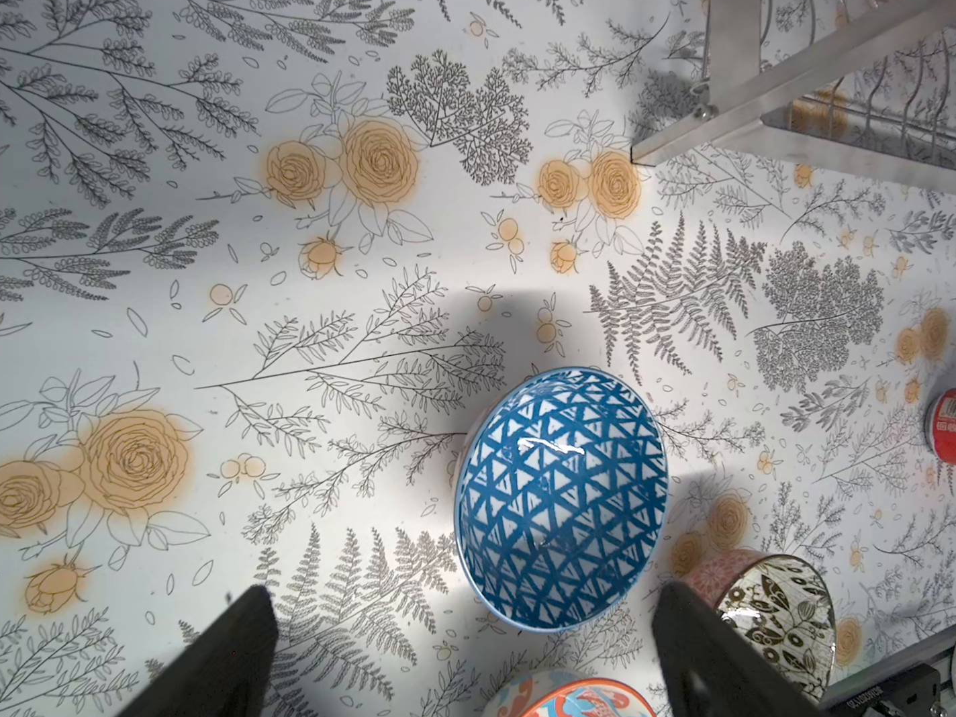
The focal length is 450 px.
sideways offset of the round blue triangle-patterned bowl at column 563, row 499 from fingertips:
Right: 6 cm.
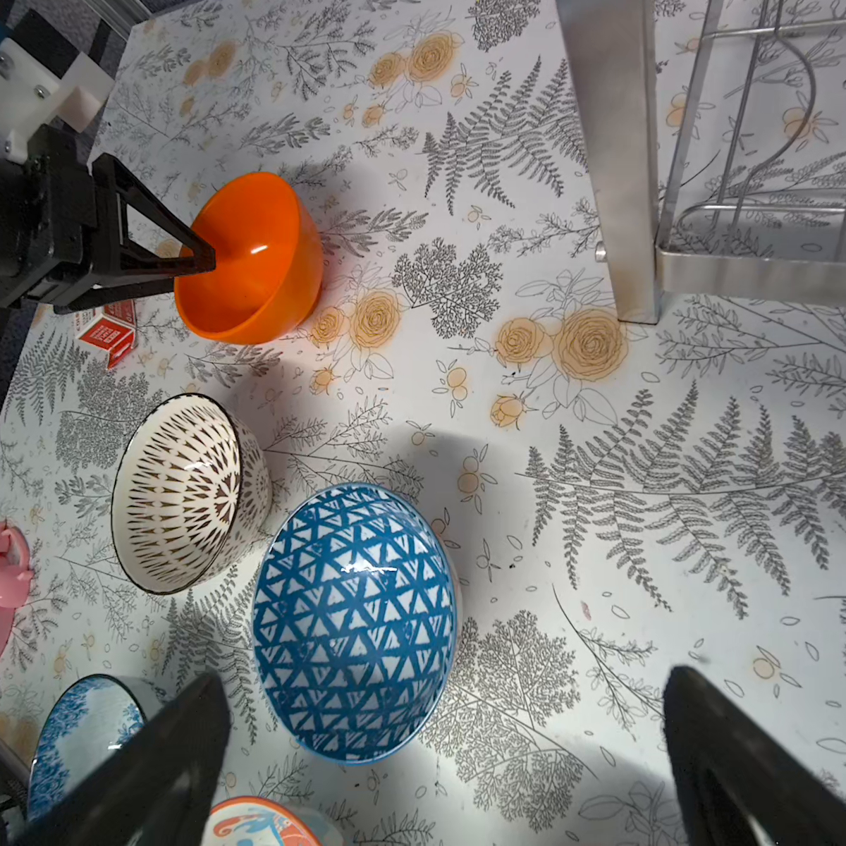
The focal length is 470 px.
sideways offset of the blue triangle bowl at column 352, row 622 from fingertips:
Left: 5 cm.
